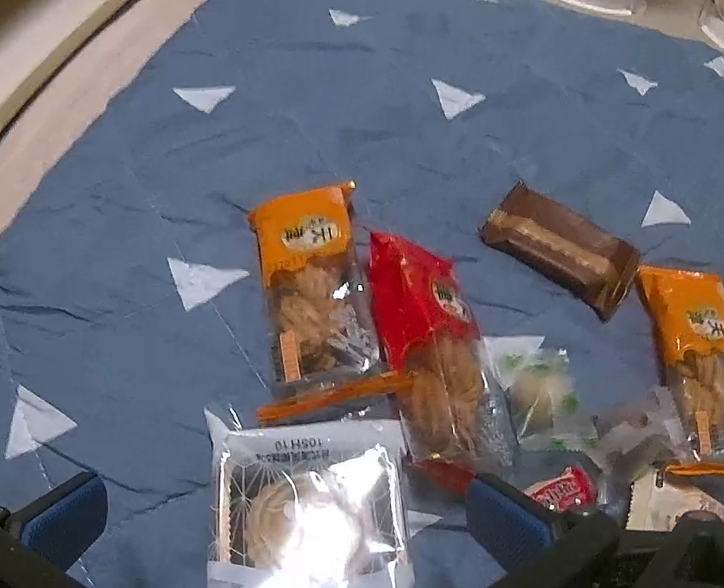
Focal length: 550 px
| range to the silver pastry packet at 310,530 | 18.8 cm |
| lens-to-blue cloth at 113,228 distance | 29.5 cm |
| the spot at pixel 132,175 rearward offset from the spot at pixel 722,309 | 5.1 cm |
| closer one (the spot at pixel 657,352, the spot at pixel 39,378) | the spot at pixel 39,378 |
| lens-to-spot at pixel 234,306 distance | 27.3 cm |
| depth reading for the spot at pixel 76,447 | 21.5 cm |
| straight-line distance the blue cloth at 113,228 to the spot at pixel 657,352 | 32.3 cm |
